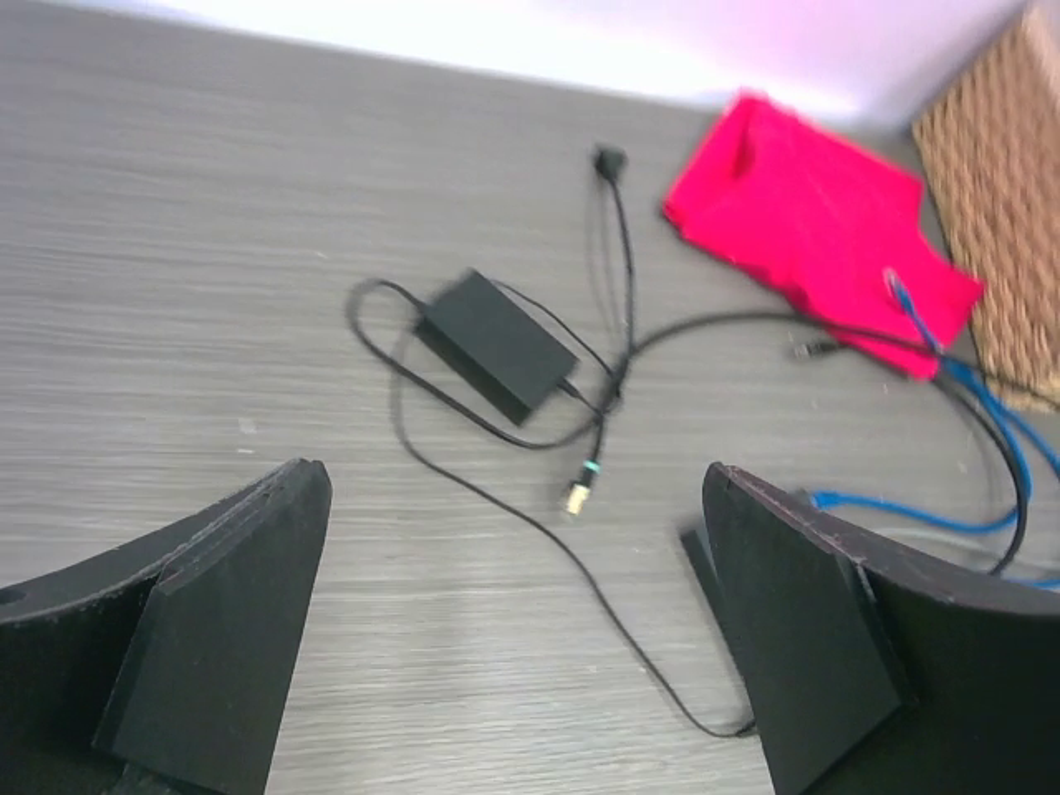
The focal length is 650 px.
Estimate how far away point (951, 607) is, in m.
0.066
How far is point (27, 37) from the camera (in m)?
0.507
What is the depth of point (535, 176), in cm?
56.9
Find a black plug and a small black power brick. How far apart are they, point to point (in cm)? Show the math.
Black plug: pixel (608, 161), depth ≈ 57.6 cm
Small black power brick: pixel (499, 348), depth ≈ 45.3 cm
Offset in the image plane ≈ 19.8 cm
Depth offset = 57.6 − 45.3 = 12.3 cm
Total distance = √(offset in the image plane² + depth offset²) = √(19.8² + 12.3²) = 23.3 cm
